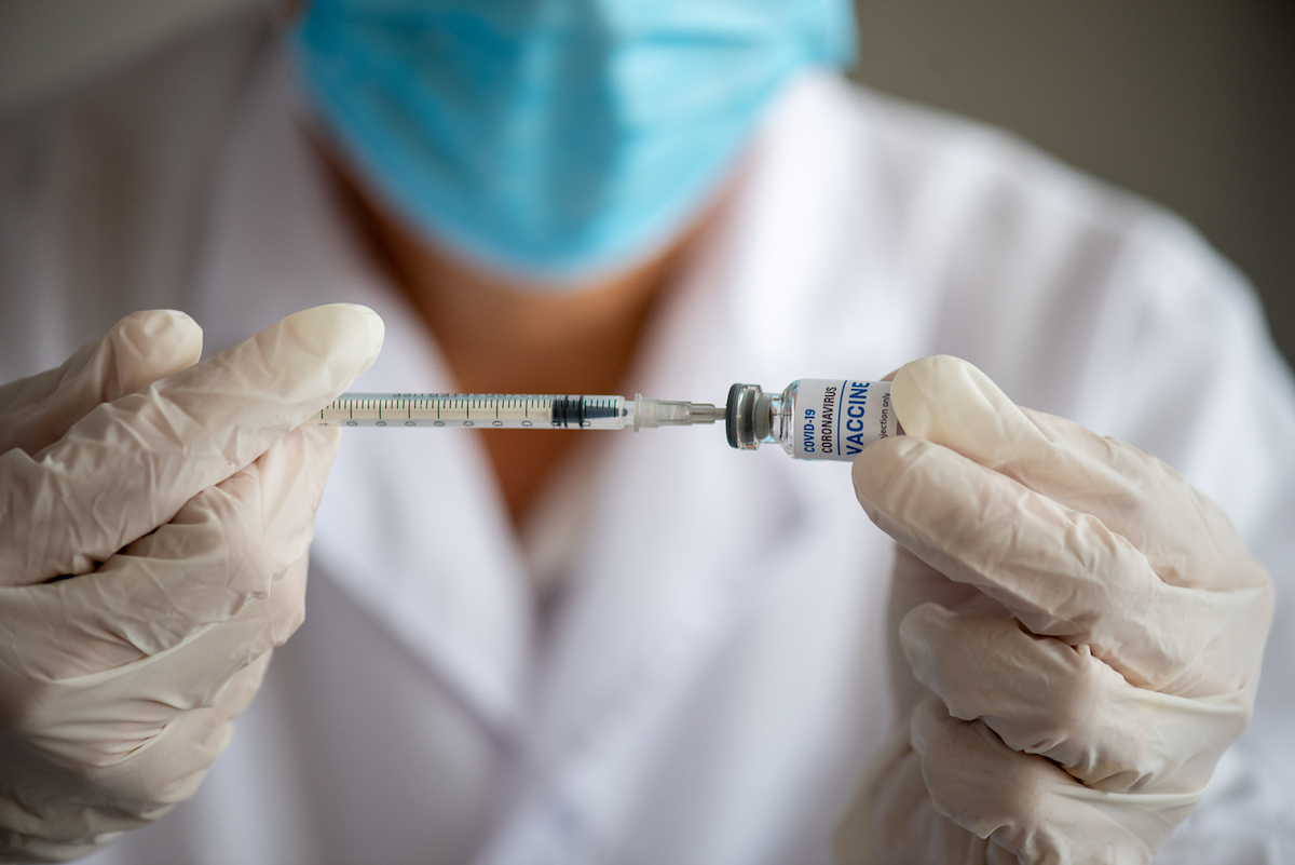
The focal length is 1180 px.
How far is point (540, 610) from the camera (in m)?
0.333
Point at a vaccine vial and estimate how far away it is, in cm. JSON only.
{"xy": [810, 417], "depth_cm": 21.0}
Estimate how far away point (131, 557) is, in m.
0.201
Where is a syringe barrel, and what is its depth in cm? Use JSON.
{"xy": [475, 409], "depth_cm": 23.1}
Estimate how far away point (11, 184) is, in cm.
33.8
